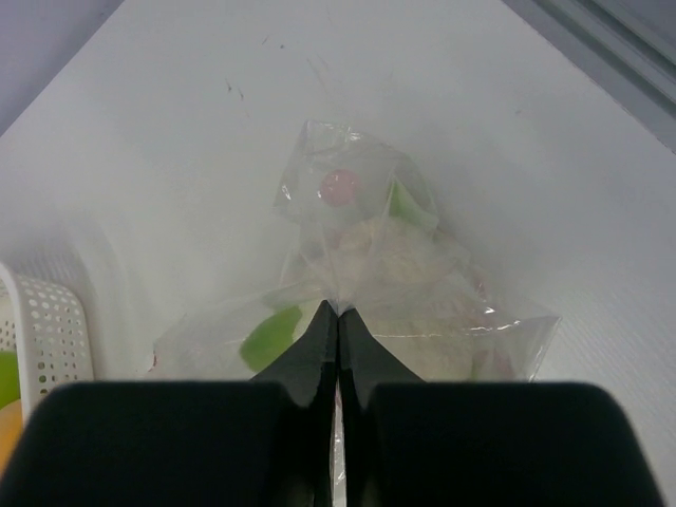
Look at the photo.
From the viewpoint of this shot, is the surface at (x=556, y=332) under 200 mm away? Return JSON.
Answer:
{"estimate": false}
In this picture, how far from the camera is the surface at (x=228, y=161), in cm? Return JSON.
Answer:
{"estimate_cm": 40.1}
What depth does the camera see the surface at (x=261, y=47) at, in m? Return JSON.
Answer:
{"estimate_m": 0.407}
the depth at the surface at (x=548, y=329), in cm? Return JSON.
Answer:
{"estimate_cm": 28.9}
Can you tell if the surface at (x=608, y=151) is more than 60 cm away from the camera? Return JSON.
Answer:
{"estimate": false}
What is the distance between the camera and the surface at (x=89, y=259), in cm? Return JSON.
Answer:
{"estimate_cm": 44.5}
